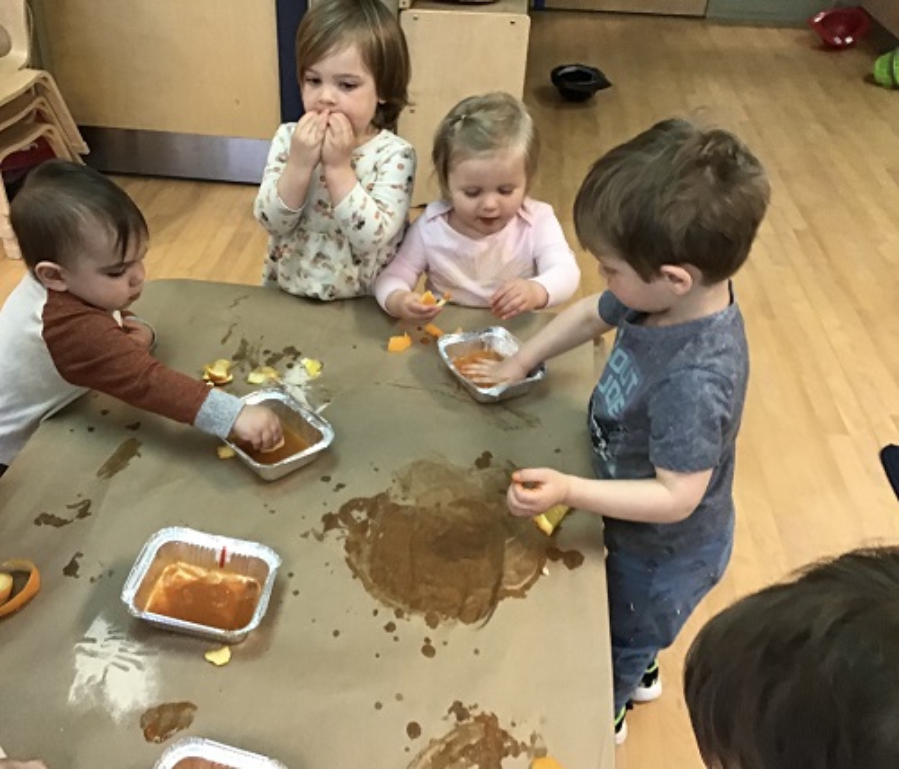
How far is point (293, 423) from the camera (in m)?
1.096
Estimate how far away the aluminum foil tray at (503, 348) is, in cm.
127.6
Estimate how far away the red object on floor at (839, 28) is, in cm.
502.0
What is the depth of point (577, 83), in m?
4.086
